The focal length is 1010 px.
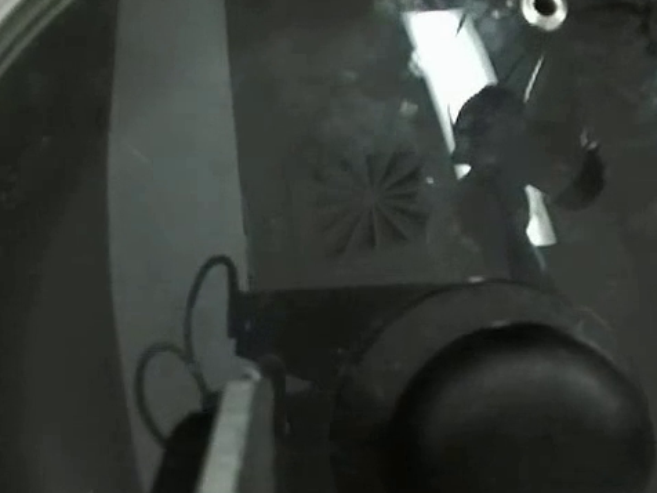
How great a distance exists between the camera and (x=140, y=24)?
0.21 m

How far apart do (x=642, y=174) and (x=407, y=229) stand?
1.94 inches

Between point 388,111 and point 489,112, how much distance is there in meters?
0.02

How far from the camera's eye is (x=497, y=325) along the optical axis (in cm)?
17.8

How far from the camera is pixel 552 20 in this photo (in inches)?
8.09

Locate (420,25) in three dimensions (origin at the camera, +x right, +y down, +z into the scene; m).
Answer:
(0.018, -0.044, 0.205)

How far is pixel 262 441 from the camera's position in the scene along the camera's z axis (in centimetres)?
13.8

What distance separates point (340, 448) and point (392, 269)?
3.7 cm

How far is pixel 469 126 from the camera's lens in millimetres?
201

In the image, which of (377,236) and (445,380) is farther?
(377,236)

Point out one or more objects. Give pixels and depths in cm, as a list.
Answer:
- knob (525, 459): 16.7 cm

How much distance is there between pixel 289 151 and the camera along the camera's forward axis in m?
0.20

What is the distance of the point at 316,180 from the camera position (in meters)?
0.20

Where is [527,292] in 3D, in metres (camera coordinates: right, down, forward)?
(0.038, 0.009, 0.190)

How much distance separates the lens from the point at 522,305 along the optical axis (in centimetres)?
18.4

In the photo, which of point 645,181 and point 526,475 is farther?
point 645,181

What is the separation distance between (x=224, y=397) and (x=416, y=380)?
41 mm
